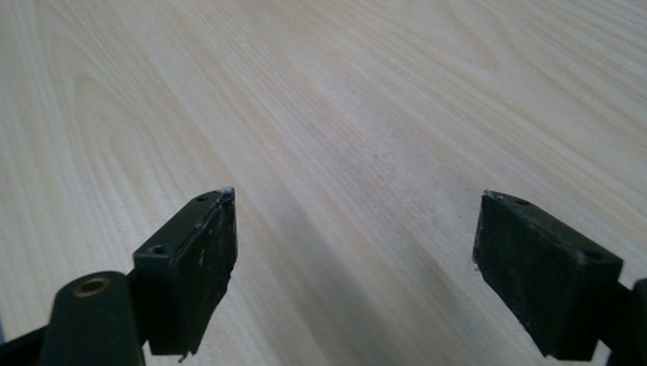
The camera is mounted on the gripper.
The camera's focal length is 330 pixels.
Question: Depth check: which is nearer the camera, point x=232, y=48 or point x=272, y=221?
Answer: Point x=272, y=221.

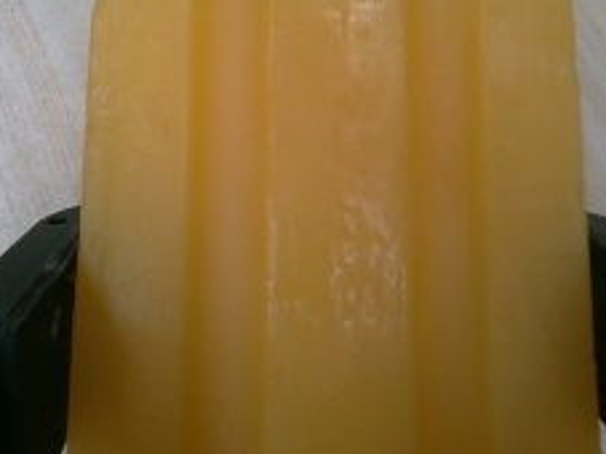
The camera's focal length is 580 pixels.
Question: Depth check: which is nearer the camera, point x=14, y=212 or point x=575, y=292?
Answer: Point x=575, y=292.

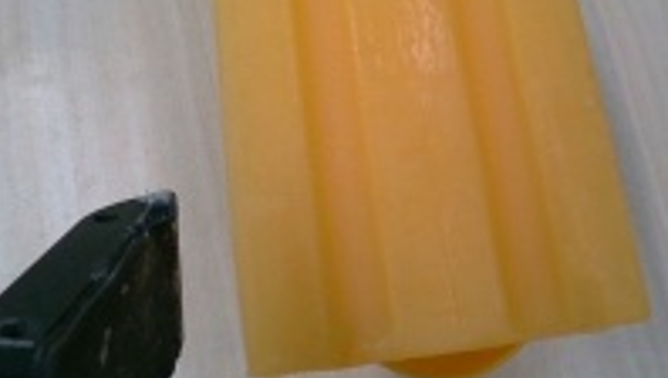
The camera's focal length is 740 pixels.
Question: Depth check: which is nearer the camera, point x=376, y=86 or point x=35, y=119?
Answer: Point x=376, y=86.

